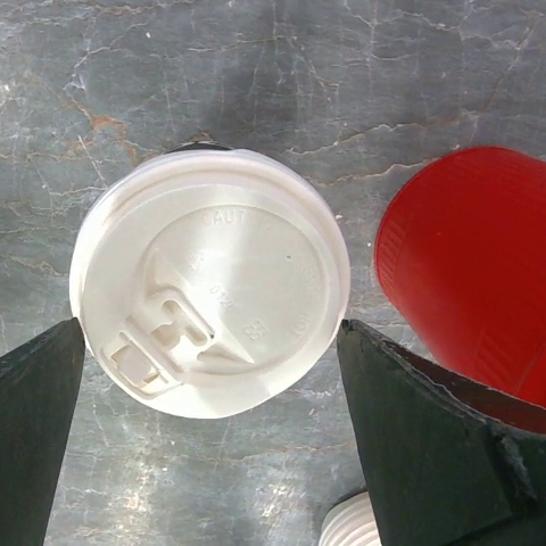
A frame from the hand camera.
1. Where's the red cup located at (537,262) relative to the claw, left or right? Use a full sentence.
For alignment with the red cup located at (537,262), the direction of travel is right.
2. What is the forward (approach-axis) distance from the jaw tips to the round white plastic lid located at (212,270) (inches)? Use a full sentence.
To be level with the round white plastic lid located at (212,270), the gripper must still advance 0.3 inches.
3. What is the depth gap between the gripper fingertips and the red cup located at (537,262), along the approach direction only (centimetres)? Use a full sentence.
To be level with the red cup located at (537,262), the gripper must still advance 2.6 centimetres.
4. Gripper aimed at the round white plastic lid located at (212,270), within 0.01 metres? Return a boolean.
False
